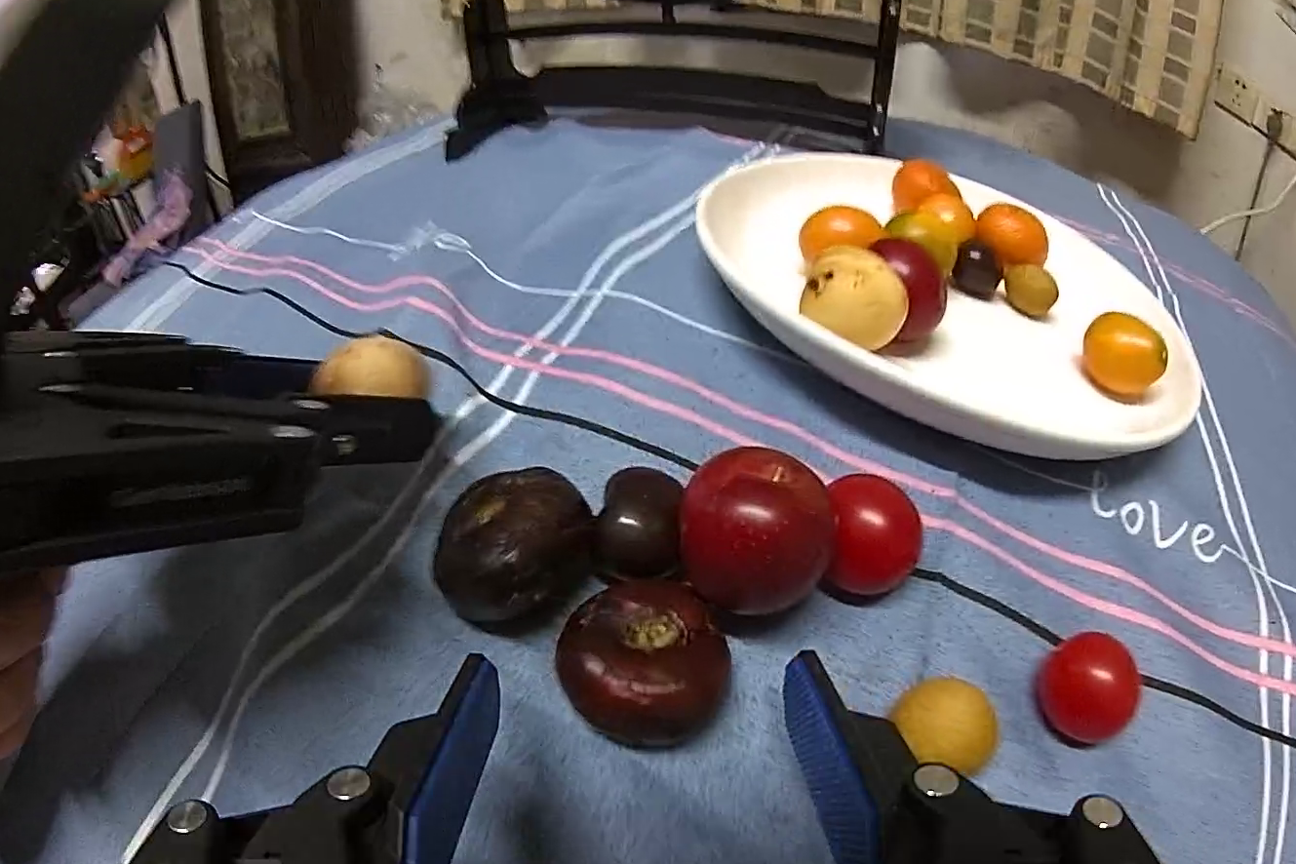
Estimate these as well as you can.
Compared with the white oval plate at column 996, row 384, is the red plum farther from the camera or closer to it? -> Closer.
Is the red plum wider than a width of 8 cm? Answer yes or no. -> No.
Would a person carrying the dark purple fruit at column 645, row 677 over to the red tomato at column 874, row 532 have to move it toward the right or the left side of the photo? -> Right.
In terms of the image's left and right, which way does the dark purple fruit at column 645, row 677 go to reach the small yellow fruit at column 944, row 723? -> Right.
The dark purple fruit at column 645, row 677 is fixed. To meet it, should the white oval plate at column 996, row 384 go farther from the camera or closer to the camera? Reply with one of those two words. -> Closer.
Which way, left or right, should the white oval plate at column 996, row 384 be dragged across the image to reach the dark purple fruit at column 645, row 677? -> Left.
